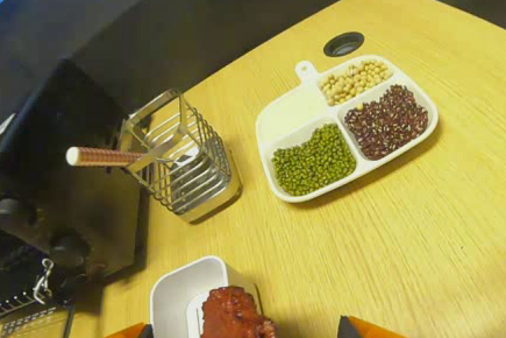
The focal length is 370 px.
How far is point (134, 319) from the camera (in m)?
0.316
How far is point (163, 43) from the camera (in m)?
0.530
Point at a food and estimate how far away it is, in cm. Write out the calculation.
Position in the image: (308, 166)
Edges: (275, 180), (346, 144)
Span in pixels = sqrt((346 - 275)**2 + (180 - 144)**2) = 80 px
Real span ~ 6.7 cm
Distance from the camera = focal length * real span / span in pixels = 370 * 6.7 / 80 = 31.0 cm
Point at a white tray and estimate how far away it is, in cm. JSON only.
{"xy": [298, 111], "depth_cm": 35.0}
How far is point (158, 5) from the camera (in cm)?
49.4
